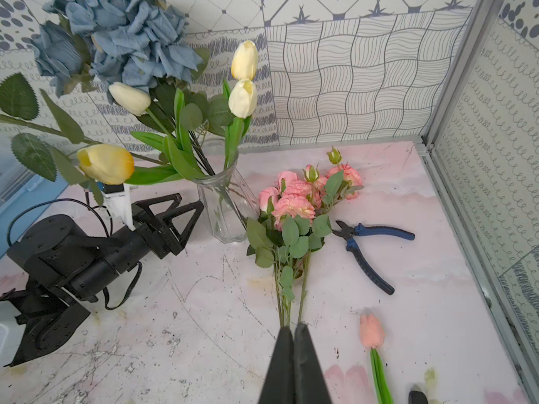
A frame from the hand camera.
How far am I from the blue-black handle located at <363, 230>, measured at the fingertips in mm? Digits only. 426
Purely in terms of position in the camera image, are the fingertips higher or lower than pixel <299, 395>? higher
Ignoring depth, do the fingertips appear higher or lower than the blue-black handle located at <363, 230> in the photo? lower
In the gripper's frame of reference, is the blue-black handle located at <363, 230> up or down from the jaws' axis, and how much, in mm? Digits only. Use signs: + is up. -193
